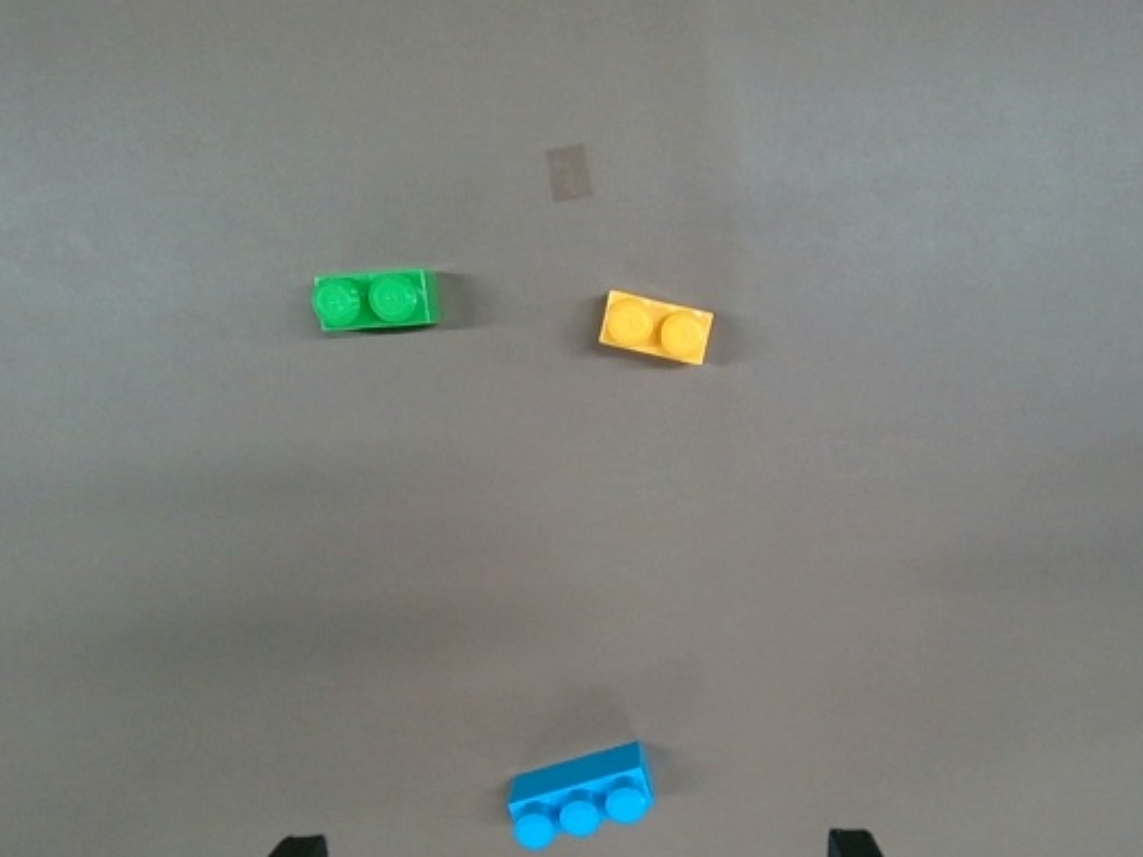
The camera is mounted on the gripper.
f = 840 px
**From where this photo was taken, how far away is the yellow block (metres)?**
around 0.493 meters

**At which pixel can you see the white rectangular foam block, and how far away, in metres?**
I can't see the white rectangular foam block here.

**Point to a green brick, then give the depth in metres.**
(x=371, y=300), 0.466 meters

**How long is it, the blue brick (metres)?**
around 0.101 meters

